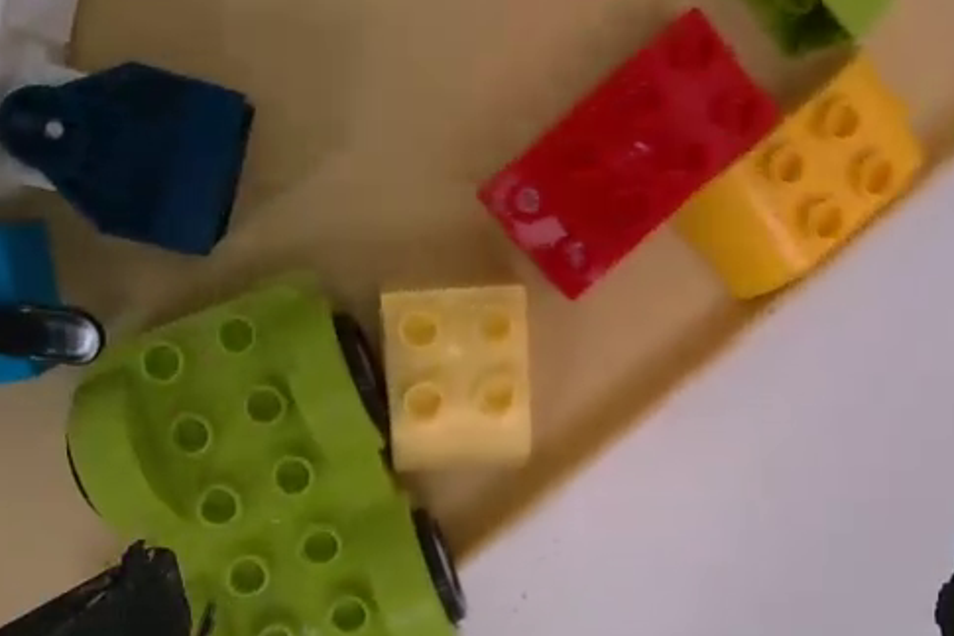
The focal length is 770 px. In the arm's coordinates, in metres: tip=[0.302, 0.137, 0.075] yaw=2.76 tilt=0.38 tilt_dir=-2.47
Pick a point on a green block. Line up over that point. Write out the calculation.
Green block: pixel (227, 445)
Spot straight below the gripper: (487, 419)
Offset right in the image ≈ -0.057 m
Offset up in the image ≈ -0.001 m
Image right, in the arm's axes = (cos(yaw), sin(yaw)) = (cos(2.76), sin(2.76)) = (-0.928, 0.372)
Image up, in the arm's axes = (-sin(yaw), cos(yaw)) = (-0.372, -0.928)
Move = offset right × image right + offset up × image up = -0.057 × (-0.928, 0.372) + (-0.001) × (-0.372, -0.928) = (0.053, -0.020) m
Goal = tip + move = (0.302, 0.137) + (0.053, -0.020) = (0.355, 0.117) m
Length of the move = √(0.053² + (-0.020)²) = 0.057 m
Already lined up (within 0.02 m)? 0.057 ≥ 0.02, so no
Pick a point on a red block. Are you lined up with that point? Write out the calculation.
Red block: pixel (681, 111)
Spot straight below the gripper: (487, 419)
Offset right in the image ≈ 0.044 m
Offset up in the image ≈ 0.069 m
Image right, in the arm's axes = (cos(yaw), sin(yaw)) = (cos(2.76), sin(2.76)) = (-0.928, 0.372)
Image up, in the arm's axes = (-sin(yaw), cos(yaw)) = (-0.372, -0.928)
Move = offset right × image right + offset up × image up = 0.044 × (-0.928, 0.372) + 0.069 × (-0.372, -0.928) = (-0.067, -0.048) m
Goal = tip + move = (0.302, 0.137) + (-0.067, -0.048) = (0.235, 0.089) m
Length of the move = √((-0.067)² + (-0.048)²) = 0.082 m
Lined up (within 0.02 m)? 0.082 ≥ 0.02, so no
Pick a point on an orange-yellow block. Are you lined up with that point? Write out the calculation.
Orange-yellow block: pixel (842, 156)
Spot straight below the gripper: (487, 419)
Offset right in the image ≈ 0.084 m
Offset up in the image ≈ 0.061 m
Image right, in the arm's axes = (cos(yaw), sin(yaw)) = (cos(2.76), sin(2.76)) = (-0.928, 0.372)
Image up, in the arm's axes = (-sin(yaw), cos(yaw)) = (-0.372, -0.928)
Move = offset right × image right + offset up × image up = 0.084 × (-0.928, 0.372) + 0.061 × (-0.372, -0.928) = (-0.101, -0.025) m
Goal = tip + move = (0.302, 0.137) + (-0.101, -0.025) = (0.201, 0.112) m
Length of the move = √((-0.101)² + (-0.025)²) = 0.104 m
Lined up (within 0.02 m)? 0.104 ≥ 0.02, so no
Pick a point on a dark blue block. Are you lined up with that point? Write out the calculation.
Dark blue block: pixel (138, 142)
Spot straight below the gripper: (487, 419)
Offset right in the image ≈ -0.066 m
Offset up in the image ≈ 0.061 m
Image right, in the arm's axes = (cos(yaw), sin(yaw)) = (cos(2.76), sin(2.76)) = (-0.928, 0.372)
Image up, in the arm's axes = (-sin(yaw), cos(yaw)) = (-0.372, -0.928)
Move = offset right × image right + offset up × image up = -0.066 × (-0.928, 0.372) + 0.061 × (-0.372, -0.928) = (0.039, -0.081) m
Goal = tip + move = (0.302, 0.137) + (0.039, -0.081) = (0.341, 0.056) m
Length of the move = √(0.039² + (-0.081)²) = 0.090 m
Lined up (within 0.02 m)? 0.090 ≥ 0.02, so no
